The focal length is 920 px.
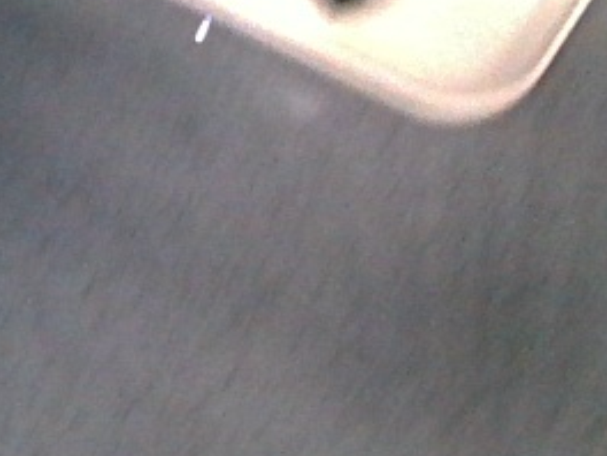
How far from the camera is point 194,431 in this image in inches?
12.08

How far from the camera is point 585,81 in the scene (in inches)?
13.40

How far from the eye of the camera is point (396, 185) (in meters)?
0.334

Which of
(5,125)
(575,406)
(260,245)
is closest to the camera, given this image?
(575,406)

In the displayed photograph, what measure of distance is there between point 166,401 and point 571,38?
0.199 meters

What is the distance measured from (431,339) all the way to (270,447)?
65 mm

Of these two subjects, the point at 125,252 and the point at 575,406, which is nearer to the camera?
the point at 575,406

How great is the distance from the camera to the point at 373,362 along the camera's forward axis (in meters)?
0.309

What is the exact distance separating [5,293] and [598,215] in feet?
0.703

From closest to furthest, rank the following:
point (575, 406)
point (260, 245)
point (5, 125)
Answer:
point (575, 406), point (260, 245), point (5, 125)

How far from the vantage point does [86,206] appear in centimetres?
34.8

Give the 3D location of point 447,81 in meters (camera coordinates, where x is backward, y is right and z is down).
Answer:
(-0.347, 0.053, -0.054)

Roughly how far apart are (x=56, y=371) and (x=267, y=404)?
0.078 metres

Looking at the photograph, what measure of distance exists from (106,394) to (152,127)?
0.107 metres

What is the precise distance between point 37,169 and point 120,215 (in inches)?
1.67

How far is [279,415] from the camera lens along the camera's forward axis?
306 millimetres

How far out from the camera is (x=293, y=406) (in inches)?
12.08

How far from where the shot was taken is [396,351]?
309mm

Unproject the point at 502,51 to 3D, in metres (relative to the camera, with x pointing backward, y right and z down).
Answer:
(-0.350, 0.074, -0.065)

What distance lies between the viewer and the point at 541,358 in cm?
30.2

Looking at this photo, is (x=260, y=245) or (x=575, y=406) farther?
(x=260, y=245)

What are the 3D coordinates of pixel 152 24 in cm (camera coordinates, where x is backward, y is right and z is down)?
(-38.1, -6.3, -8.4)
